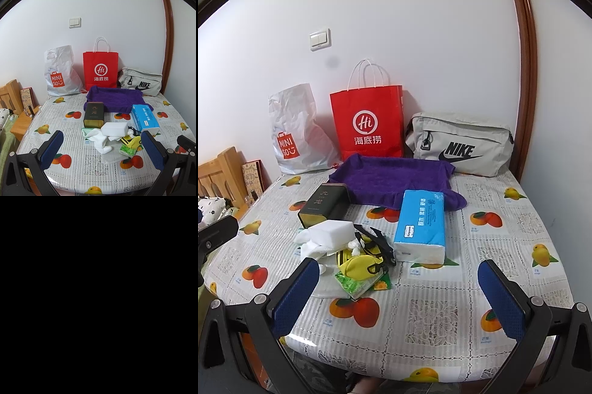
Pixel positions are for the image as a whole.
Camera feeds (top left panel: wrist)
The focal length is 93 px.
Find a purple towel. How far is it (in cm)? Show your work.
Pixel: (113, 98)
Edge pixels: (86, 98), (145, 102)
Span in pixels = √((145 − 86)² + (102 − 98)²) = 59 px
Actual span ≈ 34.6 cm
Distance from the camera = focal length × actual span / span in pixels = 93 × 34.6 / 59 = 54.5 cm
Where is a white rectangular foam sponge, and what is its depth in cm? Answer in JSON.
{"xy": [114, 128], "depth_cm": 28.2}
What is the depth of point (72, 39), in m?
0.53
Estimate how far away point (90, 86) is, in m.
0.65
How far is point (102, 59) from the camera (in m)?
0.54
